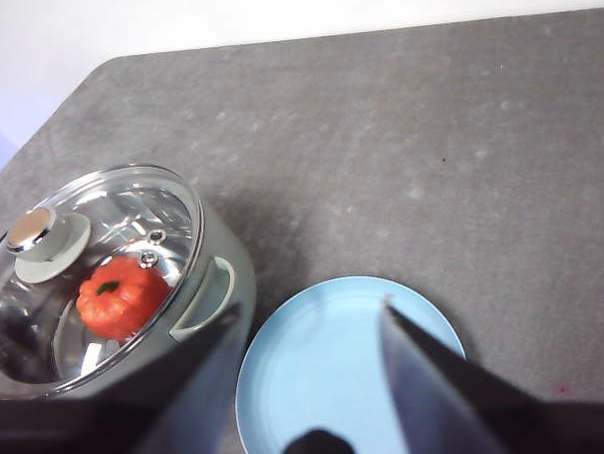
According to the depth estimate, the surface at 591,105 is 19 inches from the camera.
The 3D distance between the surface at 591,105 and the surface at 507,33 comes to 7 inches.
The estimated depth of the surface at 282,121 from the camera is 26 inches.
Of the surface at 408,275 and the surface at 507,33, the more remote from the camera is the surface at 507,33.
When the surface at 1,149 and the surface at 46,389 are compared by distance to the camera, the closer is the surface at 46,389.
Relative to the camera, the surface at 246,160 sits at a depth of 25 inches.
